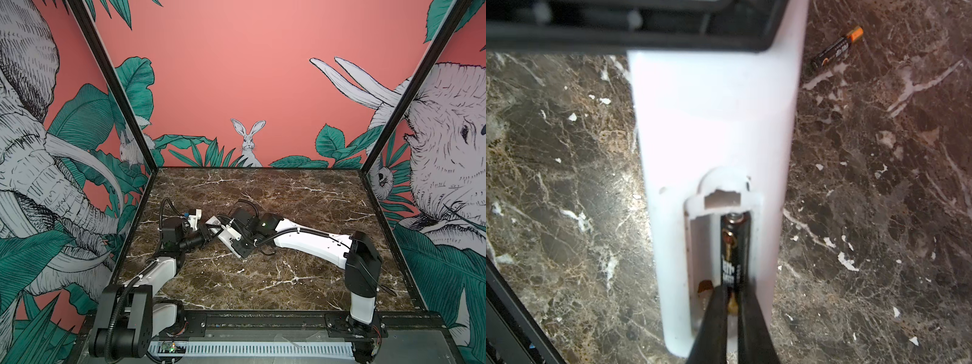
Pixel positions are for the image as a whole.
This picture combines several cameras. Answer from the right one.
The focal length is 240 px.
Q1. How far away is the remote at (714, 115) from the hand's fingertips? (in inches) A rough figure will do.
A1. ~3 inches.

